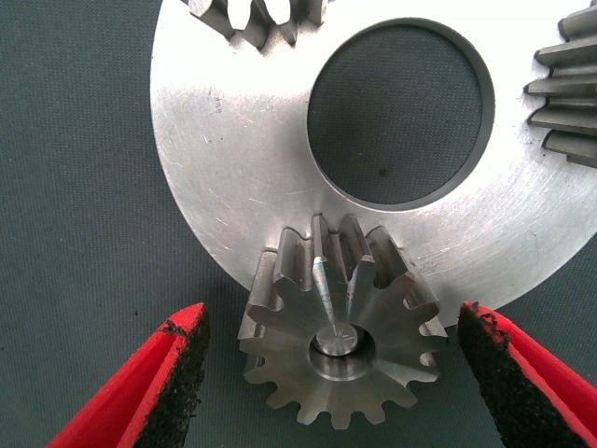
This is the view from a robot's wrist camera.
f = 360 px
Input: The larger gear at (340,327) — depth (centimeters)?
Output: That's 8.9 cm.
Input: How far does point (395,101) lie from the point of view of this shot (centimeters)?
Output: That's 10.0 cm.
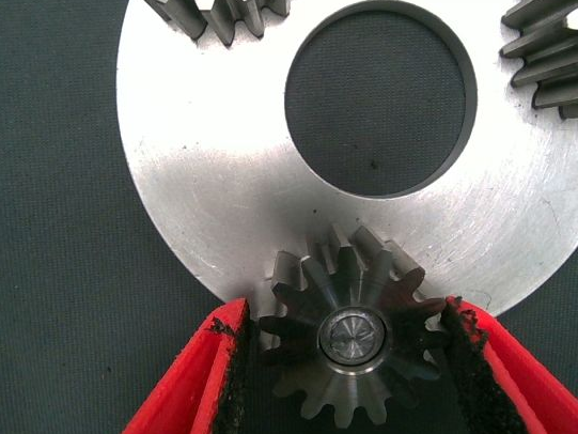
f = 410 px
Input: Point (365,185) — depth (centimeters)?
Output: That's 11.3 cm.
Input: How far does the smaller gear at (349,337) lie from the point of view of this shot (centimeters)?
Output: That's 8.7 cm.
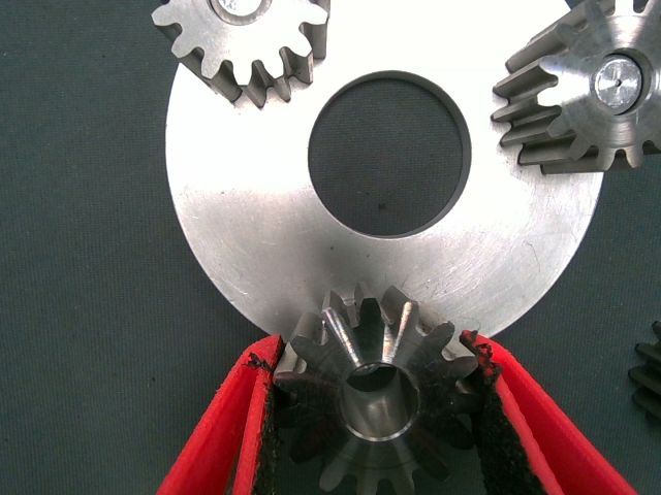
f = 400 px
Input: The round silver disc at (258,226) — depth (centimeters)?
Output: That's 12.1 cm.
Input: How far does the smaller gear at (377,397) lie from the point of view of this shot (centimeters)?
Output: That's 8.3 cm.
